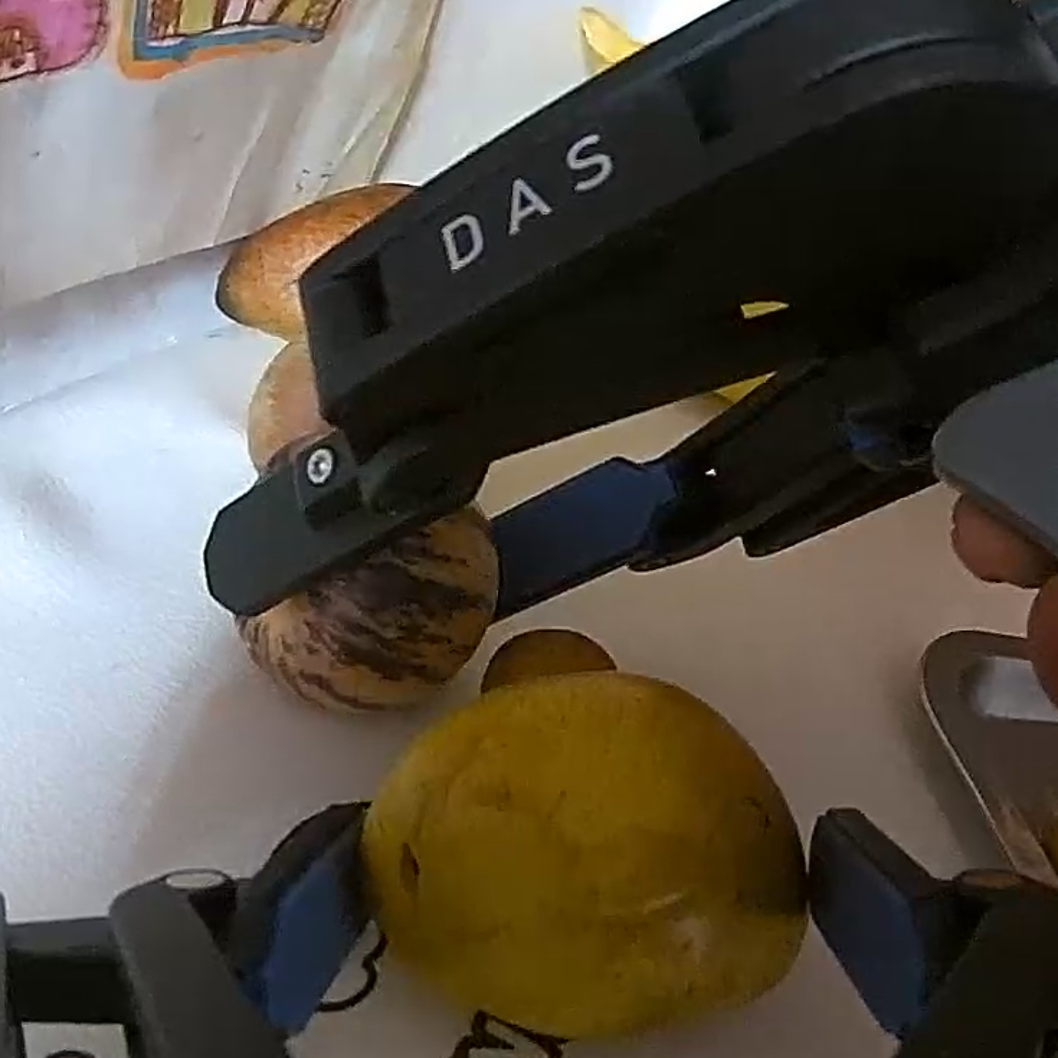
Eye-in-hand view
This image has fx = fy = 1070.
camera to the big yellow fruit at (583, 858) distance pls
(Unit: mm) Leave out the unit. 126
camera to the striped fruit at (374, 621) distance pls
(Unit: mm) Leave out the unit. 167
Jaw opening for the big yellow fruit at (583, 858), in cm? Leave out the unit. 6.0
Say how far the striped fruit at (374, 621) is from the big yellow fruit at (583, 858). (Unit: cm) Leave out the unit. 5.9
